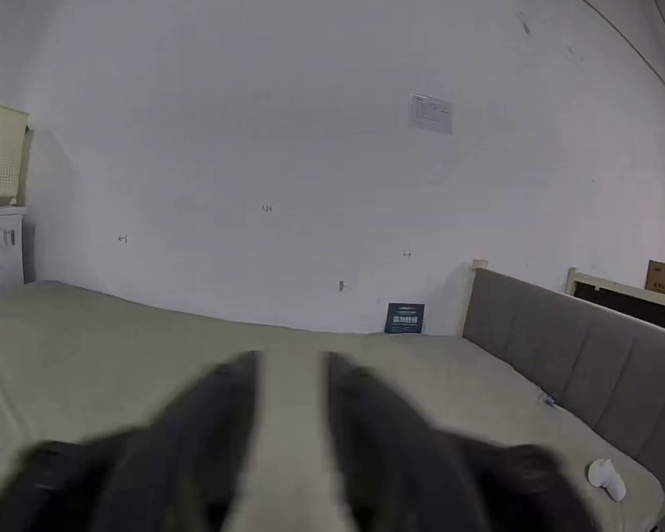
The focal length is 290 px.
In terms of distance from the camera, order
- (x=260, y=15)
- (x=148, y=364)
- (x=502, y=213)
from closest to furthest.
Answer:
(x=148, y=364) → (x=260, y=15) → (x=502, y=213)

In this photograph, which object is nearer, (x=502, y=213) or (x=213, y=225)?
(x=213, y=225)

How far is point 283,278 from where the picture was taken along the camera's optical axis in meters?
1.158

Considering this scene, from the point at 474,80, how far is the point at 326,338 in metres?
1.385

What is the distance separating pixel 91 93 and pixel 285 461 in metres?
1.641

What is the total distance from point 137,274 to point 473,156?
1612mm

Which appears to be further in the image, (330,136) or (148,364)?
(330,136)

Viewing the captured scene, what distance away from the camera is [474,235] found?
1.253 m

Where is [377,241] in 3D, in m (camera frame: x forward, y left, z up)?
(1.189, -0.187, 0.099)

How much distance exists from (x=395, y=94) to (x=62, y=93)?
168.9 centimetres

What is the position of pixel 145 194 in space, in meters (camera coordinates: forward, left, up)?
(1.016, 0.783, 0.288)

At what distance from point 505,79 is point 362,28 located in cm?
82.0

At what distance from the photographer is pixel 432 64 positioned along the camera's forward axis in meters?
1.090

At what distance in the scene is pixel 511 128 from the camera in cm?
120.1

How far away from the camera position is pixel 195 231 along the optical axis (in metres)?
1.075

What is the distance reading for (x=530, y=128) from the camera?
1219 millimetres

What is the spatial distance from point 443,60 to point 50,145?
80.04 inches

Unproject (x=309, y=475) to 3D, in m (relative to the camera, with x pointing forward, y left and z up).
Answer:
(0.437, 0.027, -0.380)

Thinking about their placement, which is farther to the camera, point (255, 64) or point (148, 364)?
point (255, 64)

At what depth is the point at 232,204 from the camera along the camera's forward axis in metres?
1.079

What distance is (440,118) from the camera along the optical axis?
113.9 cm

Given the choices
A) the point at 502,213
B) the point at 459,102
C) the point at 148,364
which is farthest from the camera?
the point at 502,213

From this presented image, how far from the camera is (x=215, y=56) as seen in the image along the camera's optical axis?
949 millimetres
